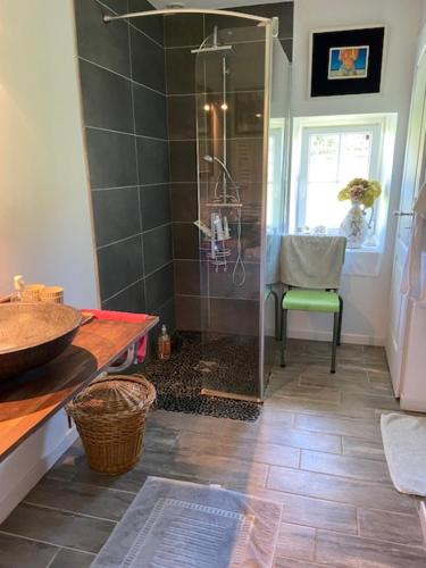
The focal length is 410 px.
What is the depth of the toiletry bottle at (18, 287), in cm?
158.1
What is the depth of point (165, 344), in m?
3.244
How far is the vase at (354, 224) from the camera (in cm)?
327.7
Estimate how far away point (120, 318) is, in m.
1.605
